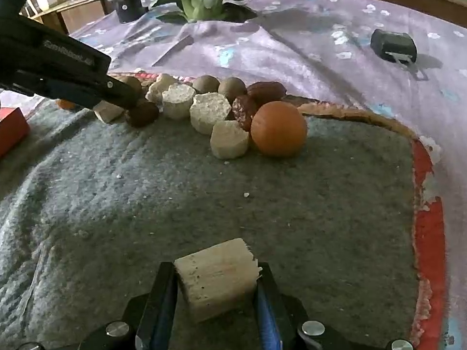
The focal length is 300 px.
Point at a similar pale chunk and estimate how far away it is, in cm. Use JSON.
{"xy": [210, 109], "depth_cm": 20.8}
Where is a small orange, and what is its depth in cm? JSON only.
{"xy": [279, 129], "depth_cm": 16.6}
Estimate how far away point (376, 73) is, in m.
0.250
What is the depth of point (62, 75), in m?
0.148
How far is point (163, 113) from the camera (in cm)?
24.1
